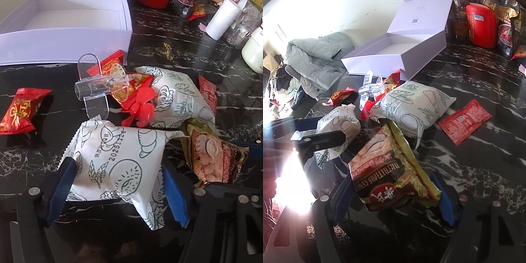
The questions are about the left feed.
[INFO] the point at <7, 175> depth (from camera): 12.4 cm
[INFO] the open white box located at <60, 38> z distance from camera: 16.6 cm
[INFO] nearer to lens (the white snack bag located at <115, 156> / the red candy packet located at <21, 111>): the white snack bag
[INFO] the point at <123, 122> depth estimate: 16.6 cm
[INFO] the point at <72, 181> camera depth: 10.2 cm
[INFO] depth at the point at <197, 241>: 4.7 cm
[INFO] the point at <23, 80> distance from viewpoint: 17.7 cm
